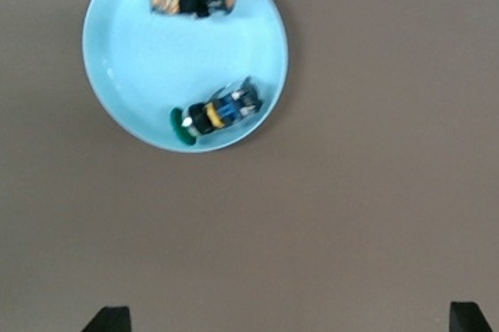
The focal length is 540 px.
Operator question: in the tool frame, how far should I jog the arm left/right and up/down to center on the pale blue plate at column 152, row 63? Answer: left 0.154 metres, up 0.076 metres
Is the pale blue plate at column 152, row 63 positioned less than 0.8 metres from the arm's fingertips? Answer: yes
